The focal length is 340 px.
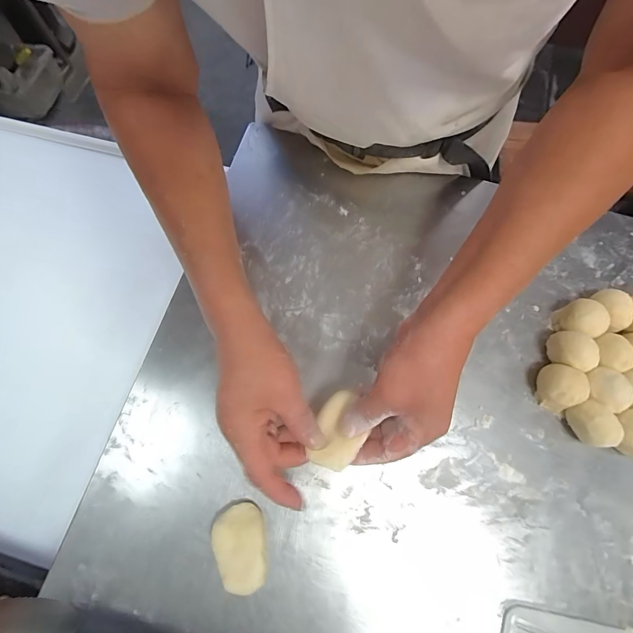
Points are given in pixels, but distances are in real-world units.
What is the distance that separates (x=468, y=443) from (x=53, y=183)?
874 mm

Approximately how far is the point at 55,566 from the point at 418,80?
19.52 inches

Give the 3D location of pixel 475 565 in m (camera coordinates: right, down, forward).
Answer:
(0.142, 0.222, 0.307)

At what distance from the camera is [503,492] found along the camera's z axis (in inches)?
13.02

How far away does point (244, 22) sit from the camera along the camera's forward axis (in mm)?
232

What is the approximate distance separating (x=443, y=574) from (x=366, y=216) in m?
0.375

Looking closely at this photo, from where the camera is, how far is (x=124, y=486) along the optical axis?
323 mm

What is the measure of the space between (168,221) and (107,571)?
1.031 ft

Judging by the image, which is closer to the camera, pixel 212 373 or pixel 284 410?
pixel 284 410

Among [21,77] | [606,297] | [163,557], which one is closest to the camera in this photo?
[163,557]

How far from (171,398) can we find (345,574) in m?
0.233

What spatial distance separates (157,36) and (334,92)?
0.462ft

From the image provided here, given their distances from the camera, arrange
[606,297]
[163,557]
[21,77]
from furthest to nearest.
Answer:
[21,77], [606,297], [163,557]

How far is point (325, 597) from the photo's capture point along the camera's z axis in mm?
303

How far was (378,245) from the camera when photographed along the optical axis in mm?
414

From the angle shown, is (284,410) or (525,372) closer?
(284,410)

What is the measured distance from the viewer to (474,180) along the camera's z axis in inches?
17.00

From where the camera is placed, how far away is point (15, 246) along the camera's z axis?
0.648 metres

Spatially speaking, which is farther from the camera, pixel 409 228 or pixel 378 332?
pixel 409 228

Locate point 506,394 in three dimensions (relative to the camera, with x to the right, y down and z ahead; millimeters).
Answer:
(200, 82, 362)

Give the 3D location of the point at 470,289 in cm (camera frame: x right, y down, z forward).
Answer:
(11.1, -2.0, 24.9)

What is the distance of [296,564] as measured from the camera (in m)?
0.312

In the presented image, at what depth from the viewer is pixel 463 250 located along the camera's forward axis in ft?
0.937
